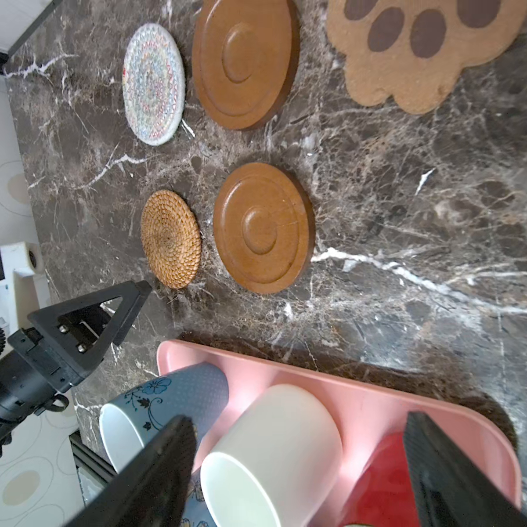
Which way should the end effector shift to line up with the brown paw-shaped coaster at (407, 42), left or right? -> Right.
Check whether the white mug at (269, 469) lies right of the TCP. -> No.
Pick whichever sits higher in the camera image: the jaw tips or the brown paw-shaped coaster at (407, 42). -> The brown paw-shaped coaster at (407, 42).
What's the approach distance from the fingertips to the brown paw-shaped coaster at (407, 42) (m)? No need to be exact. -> About 0.15 meters.
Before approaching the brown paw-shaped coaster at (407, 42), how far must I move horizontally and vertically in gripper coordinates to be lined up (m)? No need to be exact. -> Right 0.07 meters / up 0.12 meters.
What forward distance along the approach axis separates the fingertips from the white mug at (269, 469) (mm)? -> About 59 millimeters.
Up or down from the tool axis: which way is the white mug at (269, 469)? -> Down.
